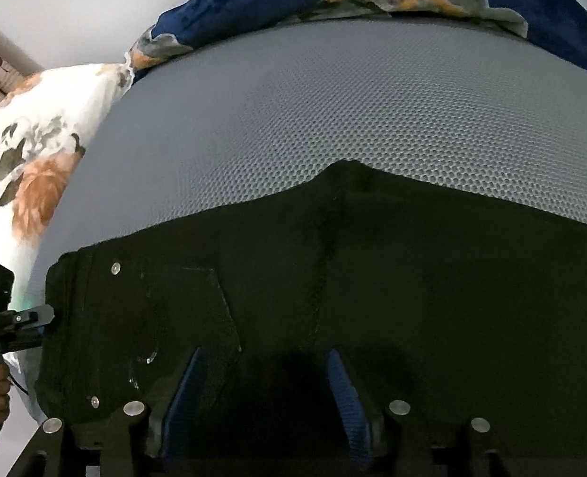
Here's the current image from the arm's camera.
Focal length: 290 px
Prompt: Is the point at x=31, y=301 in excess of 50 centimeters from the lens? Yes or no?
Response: no

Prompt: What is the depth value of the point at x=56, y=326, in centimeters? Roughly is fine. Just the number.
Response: 22

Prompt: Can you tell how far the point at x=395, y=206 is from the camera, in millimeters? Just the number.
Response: 173

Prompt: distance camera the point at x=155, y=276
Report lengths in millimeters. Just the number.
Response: 213

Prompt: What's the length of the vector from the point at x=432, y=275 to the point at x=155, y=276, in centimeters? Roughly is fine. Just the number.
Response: 20

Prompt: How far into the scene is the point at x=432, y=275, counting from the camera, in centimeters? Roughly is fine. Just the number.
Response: 15

